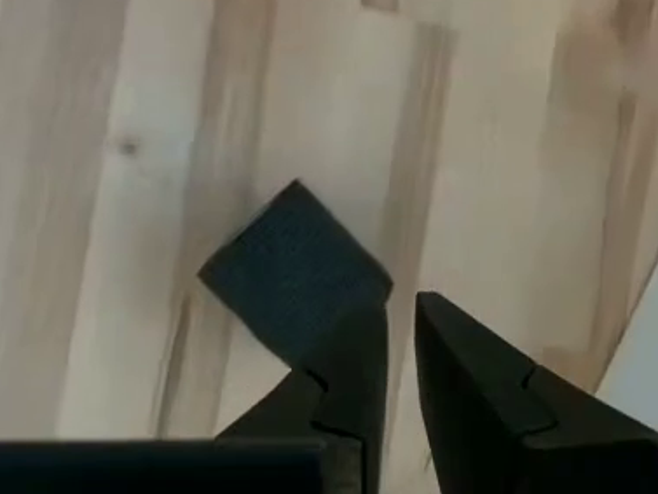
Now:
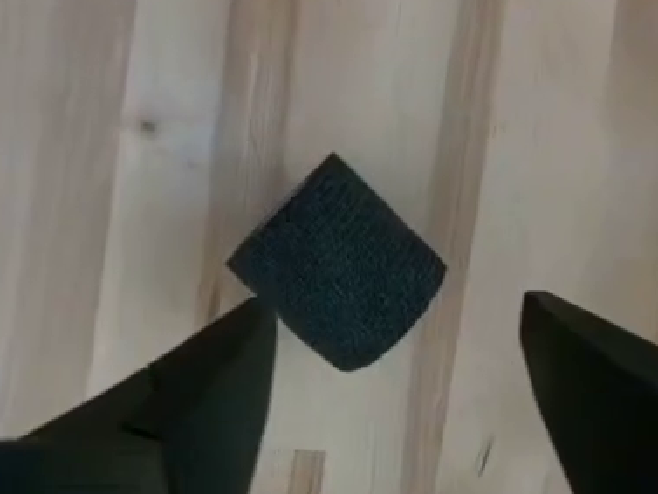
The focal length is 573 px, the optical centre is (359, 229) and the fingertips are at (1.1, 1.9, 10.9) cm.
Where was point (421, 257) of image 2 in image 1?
[371, 274]
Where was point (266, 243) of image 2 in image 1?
[233, 257]
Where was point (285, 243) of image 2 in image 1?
[250, 258]
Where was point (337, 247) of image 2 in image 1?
[296, 263]
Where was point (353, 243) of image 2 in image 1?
[310, 260]
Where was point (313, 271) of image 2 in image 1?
[274, 284]
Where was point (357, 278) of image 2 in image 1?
[313, 292]
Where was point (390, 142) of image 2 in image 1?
[349, 168]
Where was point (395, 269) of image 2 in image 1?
[346, 284]
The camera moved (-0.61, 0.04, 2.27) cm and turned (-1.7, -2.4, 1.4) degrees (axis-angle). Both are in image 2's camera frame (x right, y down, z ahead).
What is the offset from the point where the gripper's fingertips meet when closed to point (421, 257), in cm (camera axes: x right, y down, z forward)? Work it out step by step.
In image 1: (371, 274)
Lens distortion: small
Without the rotation = (371, 274) rotated by (1.7, 2.4, -1.4) degrees = (396, 256)
Shift in x = 396 - 421 = -25 px
Pixels from centre = 396 - 359 = 37 px
Depth = (focal length · move right - pixels from centre · move ahead) / shift = (573 · (-0.61) - 37 · 2.27) / (-25) = (-349.53 - 83.99) / (-25) = -433.52 / (-25) = 17.3 cm
Right of the camera = (x - centre x) · depth / focal length = (421 - 359) · 17.3 / 573 = 1.9 cm
Down from the camera = (y - centre y) · depth / focal length = (257 - 229) · 17.3 / 573 = 0.8 cm
From the fingertips = (right, down, depth) - fingertips = (1.9, 0.8, 17.3) - (1.1, 1.9, 10.9) = (0.8, -1.1, 6.4) cm
Between the fingers? no
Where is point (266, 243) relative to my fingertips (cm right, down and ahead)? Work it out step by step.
In image 1: (233, 257)
Lens distortion: small
Without the rotation = (233, 257) rotated by (1.7, 2.4, -1.4) degrees = (259, 243)
Shift in x = 259 - 266 = -7 px, too small to triangulate
Depth by eye ≈ 16.8 cm
Right of the camera = (x - centre x) · depth / focal length = (266 - 359) · 16.8 / 573 = -2.7 cm
Down from the camera = (y - centre y) · depth / focal length = (243 - 229) · 16.8 / 573 = 0.4 cm
From the fingertips = (right, down, depth) - fingertips = (-2.7, 0.4, 16.8) - (1.1, 1.9, 10.9) = (-3.8, -1.5, 5.9) cm
Between the fingers? no
